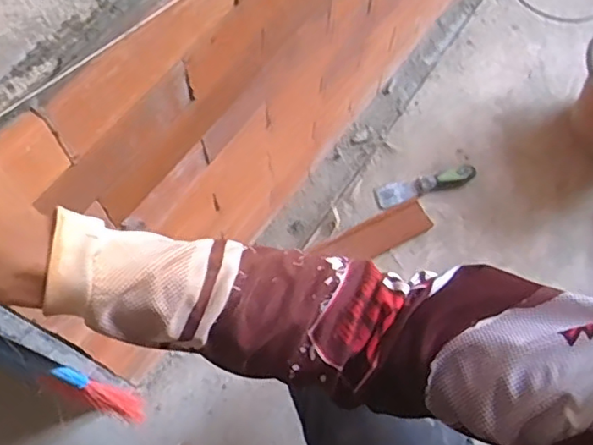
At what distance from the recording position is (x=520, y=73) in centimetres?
118.9

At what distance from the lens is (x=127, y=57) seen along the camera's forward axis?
420 millimetres

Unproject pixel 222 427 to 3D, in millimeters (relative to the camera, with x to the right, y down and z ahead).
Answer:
(-113, 317, 890)

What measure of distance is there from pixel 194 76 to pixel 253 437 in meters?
0.593

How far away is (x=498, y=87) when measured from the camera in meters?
1.174

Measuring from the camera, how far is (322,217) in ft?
3.390

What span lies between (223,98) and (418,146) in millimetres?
613

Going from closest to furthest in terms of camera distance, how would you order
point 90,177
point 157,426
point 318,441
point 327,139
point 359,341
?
point 359,341
point 90,177
point 318,441
point 157,426
point 327,139

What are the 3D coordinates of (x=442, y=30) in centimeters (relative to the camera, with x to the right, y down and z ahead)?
(31.7, -41.5, 124.7)

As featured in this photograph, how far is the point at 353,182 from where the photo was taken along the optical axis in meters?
1.077

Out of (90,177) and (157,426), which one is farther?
(157,426)

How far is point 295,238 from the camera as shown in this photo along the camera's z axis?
1.028 meters

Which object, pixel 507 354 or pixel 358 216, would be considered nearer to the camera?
pixel 507 354

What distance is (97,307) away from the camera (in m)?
0.316

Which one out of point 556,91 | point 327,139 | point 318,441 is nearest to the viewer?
point 318,441

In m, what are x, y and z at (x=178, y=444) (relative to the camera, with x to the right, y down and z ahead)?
(-0.182, 0.342, 0.887)

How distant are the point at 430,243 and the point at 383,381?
0.660 metres

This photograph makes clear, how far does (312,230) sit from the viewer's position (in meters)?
1.029

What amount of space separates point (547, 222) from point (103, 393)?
2.697 ft

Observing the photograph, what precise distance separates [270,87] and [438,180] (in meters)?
0.482

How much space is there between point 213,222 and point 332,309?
0.419 m

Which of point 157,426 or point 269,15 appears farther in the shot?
point 157,426

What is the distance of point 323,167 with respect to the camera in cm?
109.8
